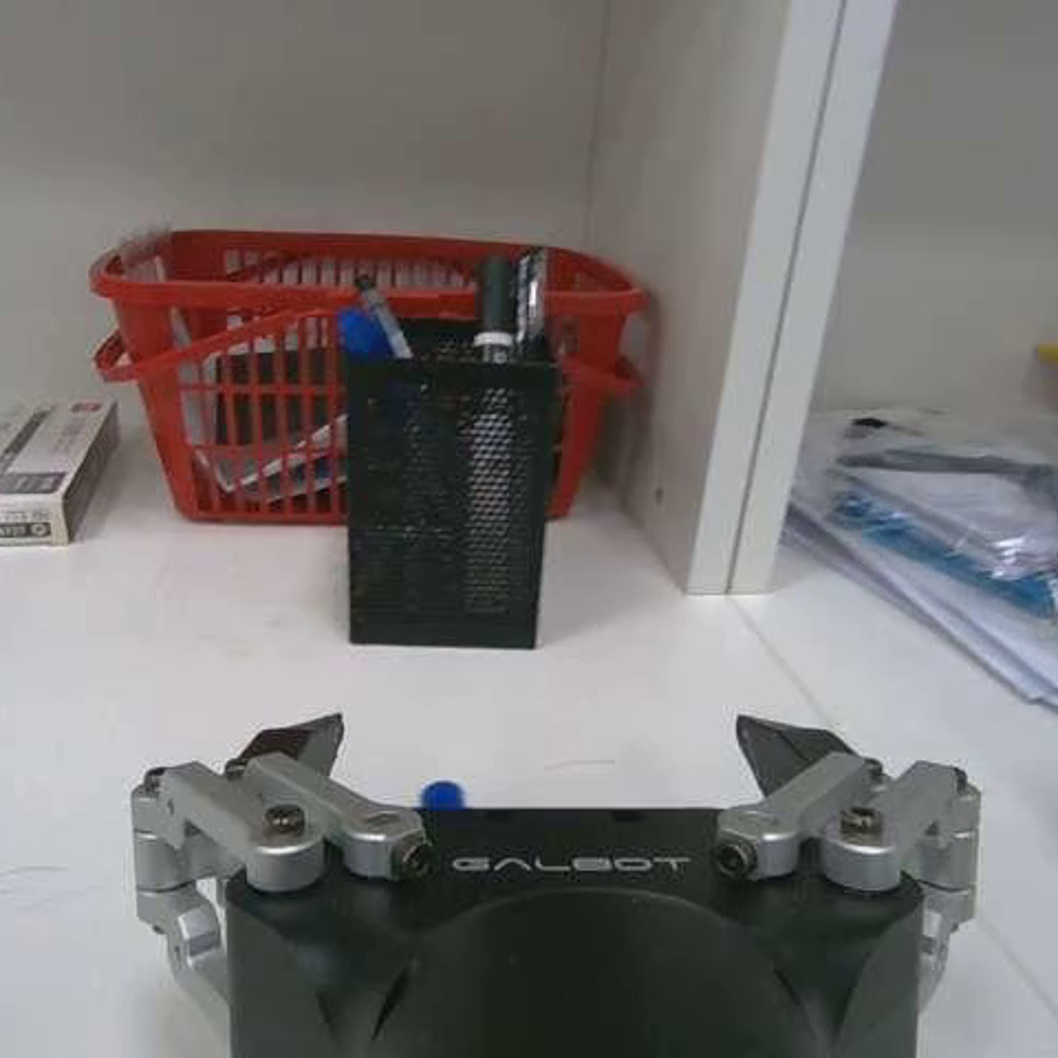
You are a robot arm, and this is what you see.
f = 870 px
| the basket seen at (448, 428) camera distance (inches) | 11.4 |
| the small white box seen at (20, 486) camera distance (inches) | 15.1 |
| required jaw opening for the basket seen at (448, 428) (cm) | 6.8 |
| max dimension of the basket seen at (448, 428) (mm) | 129 |
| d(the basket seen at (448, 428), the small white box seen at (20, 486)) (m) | 0.219 |
